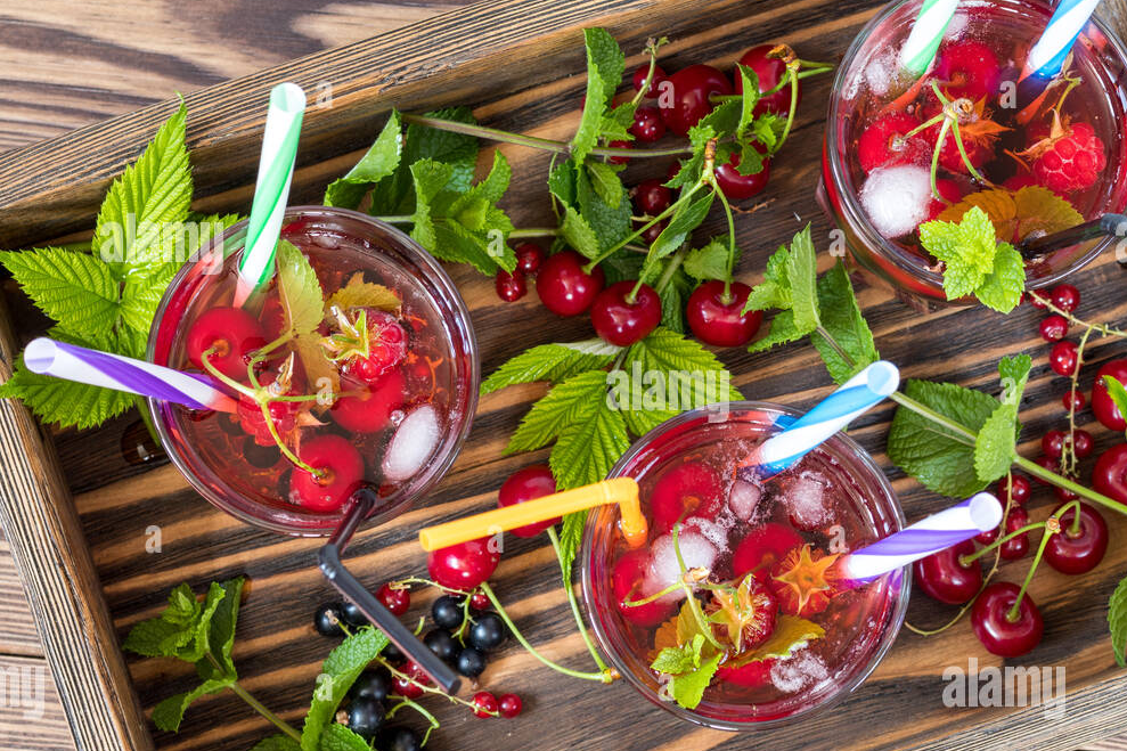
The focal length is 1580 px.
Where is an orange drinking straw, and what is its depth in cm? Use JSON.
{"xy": [547, 512], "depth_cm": 40.9}
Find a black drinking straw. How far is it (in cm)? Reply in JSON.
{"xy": [372, 601], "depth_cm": 40.0}
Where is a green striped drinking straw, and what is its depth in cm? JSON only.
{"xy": [271, 187], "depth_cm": 38.3}
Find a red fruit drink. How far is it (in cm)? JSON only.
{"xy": [991, 133], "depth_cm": 44.6}
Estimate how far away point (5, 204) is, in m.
0.438
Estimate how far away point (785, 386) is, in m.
0.475
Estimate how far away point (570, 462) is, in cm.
46.0
